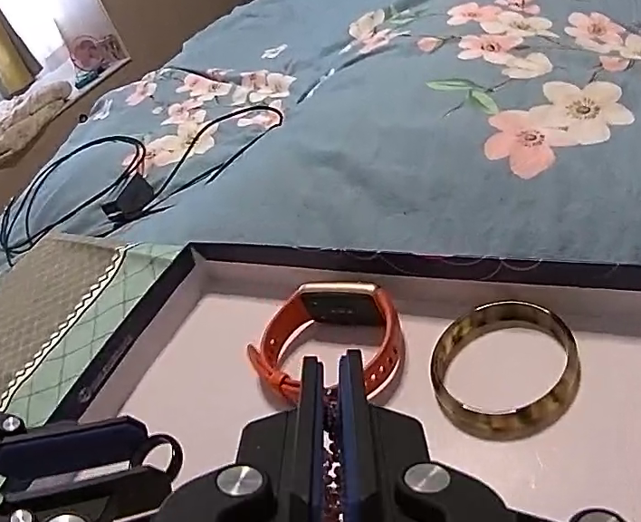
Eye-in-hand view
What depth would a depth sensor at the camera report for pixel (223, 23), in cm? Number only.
125.8

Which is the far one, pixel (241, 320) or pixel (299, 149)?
pixel (299, 149)

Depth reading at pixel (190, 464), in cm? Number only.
24.6

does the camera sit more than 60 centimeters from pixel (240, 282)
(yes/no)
No.

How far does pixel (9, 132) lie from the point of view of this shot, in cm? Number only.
195.1

